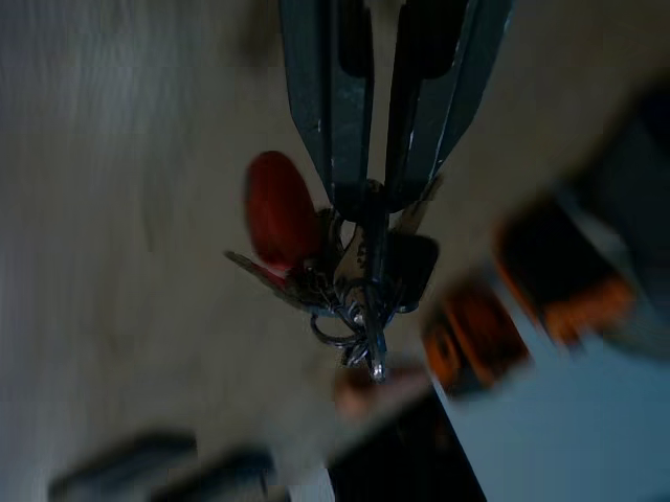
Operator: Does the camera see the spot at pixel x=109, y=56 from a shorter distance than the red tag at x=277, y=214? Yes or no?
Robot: No.
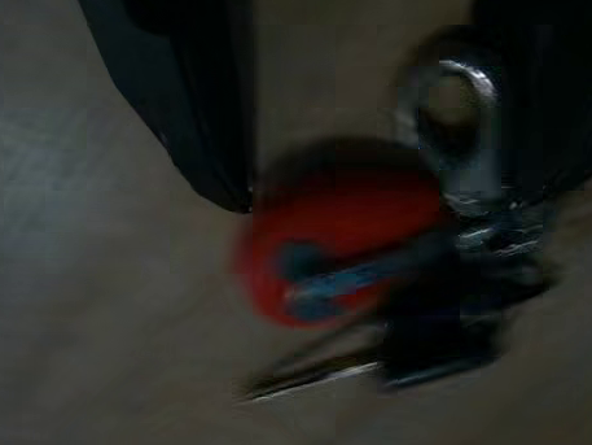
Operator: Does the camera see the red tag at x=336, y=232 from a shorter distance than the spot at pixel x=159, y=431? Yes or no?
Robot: Yes.
